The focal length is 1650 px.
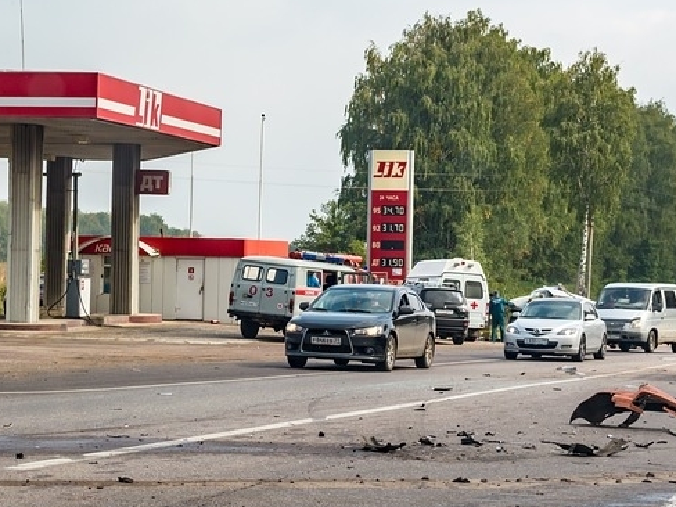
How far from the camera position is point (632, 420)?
57.2 feet

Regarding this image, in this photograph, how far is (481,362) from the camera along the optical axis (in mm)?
36237

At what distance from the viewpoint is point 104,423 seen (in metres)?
16.3

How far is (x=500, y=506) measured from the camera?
10450 millimetres

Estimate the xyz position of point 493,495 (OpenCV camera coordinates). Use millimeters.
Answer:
(1047, 1624, 11059)

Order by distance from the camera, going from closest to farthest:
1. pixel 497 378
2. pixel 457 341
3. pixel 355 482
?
pixel 355 482 → pixel 497 378 → pixel 457 341

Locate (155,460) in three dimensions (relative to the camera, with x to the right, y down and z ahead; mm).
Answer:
(-1390, 1582, 12673)

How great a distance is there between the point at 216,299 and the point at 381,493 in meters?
46.7

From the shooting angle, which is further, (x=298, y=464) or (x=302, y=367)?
(x=302, y=367)

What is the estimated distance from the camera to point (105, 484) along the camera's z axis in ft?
36.2

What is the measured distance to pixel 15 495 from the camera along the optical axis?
10288 mm

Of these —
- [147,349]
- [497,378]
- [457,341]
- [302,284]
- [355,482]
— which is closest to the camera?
[355,482]

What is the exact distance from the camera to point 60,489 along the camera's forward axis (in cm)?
1065

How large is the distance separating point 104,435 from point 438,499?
492 cm

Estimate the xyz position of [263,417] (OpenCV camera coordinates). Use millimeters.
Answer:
(-781, 1733, 17466)

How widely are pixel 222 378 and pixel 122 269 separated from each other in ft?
80.2

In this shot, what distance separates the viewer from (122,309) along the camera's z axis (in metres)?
49.6

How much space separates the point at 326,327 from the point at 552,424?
11.5 meters

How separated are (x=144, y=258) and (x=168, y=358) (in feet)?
82.0

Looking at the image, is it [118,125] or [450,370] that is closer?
[450,370]

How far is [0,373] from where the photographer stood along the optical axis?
25934 mm

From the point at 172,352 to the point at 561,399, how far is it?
15.2 meters

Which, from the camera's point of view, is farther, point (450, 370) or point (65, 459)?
point (450, 370)
